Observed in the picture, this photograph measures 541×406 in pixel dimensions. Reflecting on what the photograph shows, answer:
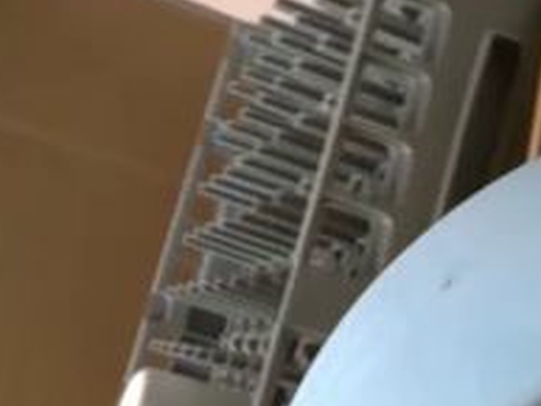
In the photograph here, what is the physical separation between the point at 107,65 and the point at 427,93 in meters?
0.701

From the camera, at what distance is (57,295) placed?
107.2 cm

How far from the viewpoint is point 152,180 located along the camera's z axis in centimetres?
111.3

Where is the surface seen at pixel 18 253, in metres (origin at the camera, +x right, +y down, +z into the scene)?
(-0.298, 0.061, 1.066)

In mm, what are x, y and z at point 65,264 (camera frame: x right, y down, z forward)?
(-244, 75, 1078)

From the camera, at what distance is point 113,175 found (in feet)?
3.617

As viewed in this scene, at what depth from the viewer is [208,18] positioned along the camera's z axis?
115.5 centimetres

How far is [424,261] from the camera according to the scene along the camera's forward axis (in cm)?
9.3

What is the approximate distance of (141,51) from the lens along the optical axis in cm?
112.9

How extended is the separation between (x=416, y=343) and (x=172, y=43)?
3.578 feet

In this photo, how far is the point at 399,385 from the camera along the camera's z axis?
0.073m

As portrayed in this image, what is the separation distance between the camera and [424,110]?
1.583 ft

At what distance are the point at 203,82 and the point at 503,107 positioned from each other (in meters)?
0.693

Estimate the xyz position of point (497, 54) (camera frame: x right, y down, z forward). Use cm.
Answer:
(11.9, -7.7, 49.1)

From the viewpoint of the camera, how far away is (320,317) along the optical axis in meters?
0.454
